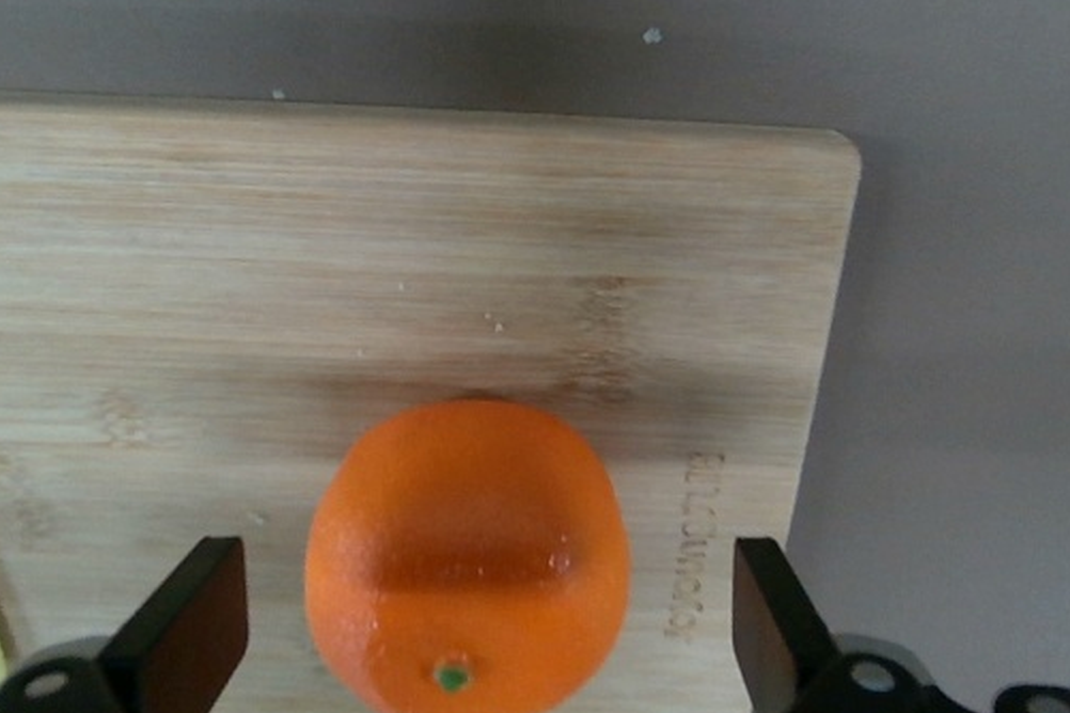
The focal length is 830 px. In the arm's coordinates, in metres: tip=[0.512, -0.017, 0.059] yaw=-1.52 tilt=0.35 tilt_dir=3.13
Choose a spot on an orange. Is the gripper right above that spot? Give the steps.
Orange: at (468, 556)
Going straight down, the gripper lands at: (492, 541)
Offset right in the picture: about -0.005 m
Offset up in the picture: about -0.003 m
Picture right, in the arm's axes = (cos(yaw), sin(yaw)) = (cos(-1.52), sin(-1.52)) = (0.051, -0.999)
Picture up, in the arm's axes = (-sin(yaw), cos(yaw)) = (0.999, 0.051)
Move = offset right * picture right + offset up * picture up = -0.005 * (0.051, -0.999) + (-0.003) * (0.999, 0.051) = (-0.003, 0.005) m
Goal = tip + move = (0.512, -0.017) + (-0.003, 0.005) = (0.509, -0.012) m
Distance to move = sqrt((-0.003)^2 + 0.005^2) = 0.006 m
Lined up (within 0.02 m)? 0.006 < 0.02, so yes
